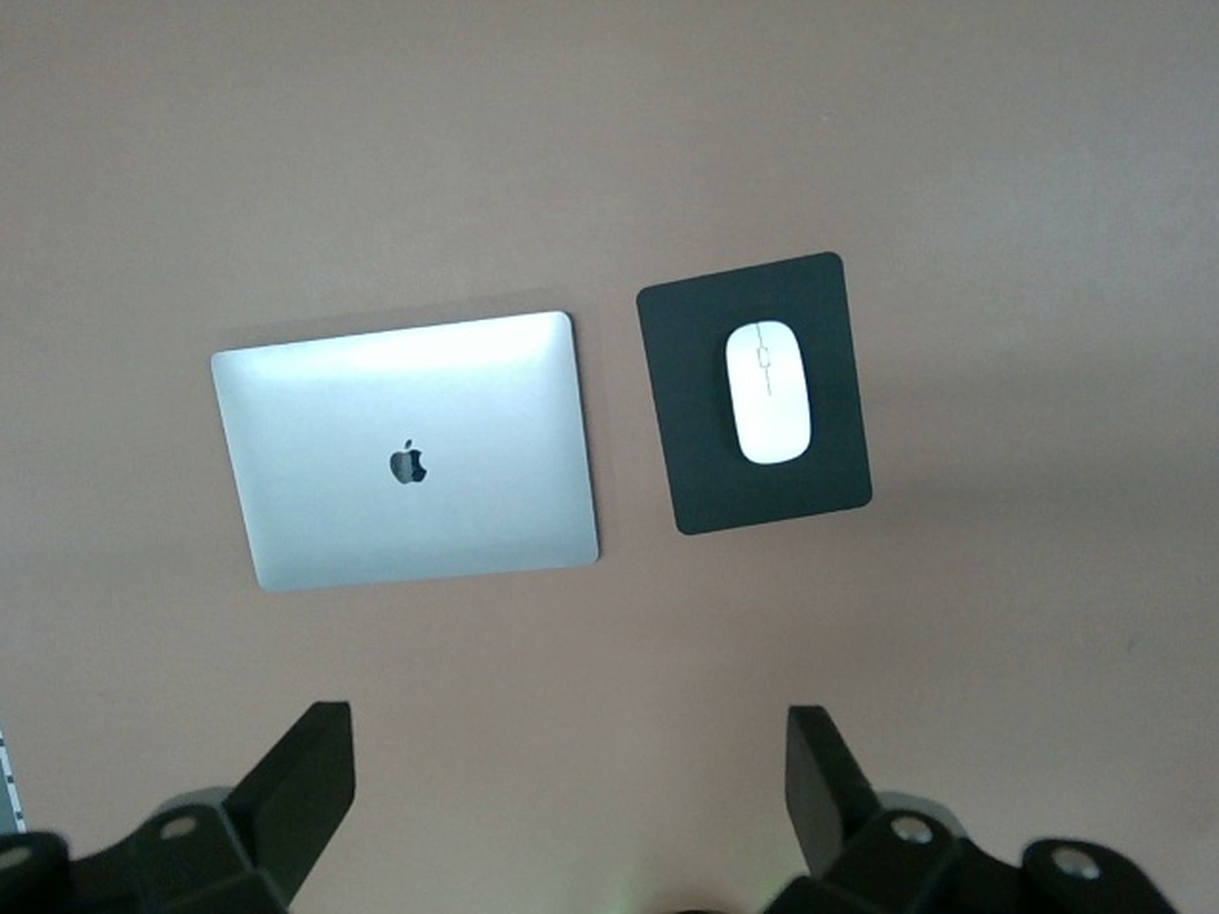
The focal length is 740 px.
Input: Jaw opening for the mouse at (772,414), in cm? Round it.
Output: 6
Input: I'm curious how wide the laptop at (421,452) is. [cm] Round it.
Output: 21
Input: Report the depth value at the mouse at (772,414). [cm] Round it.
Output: 58
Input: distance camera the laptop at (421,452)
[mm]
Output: 619
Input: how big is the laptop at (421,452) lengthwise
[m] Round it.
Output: 0.31
